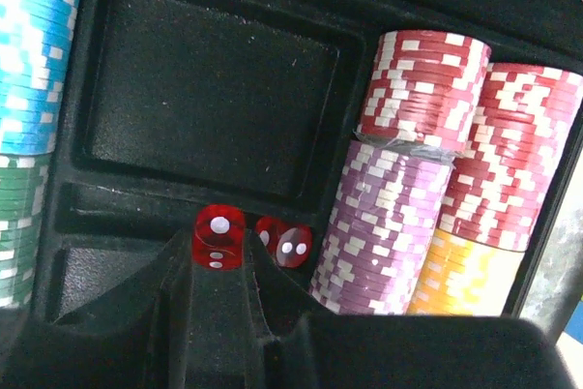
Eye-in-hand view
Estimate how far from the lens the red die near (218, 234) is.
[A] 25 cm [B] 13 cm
B
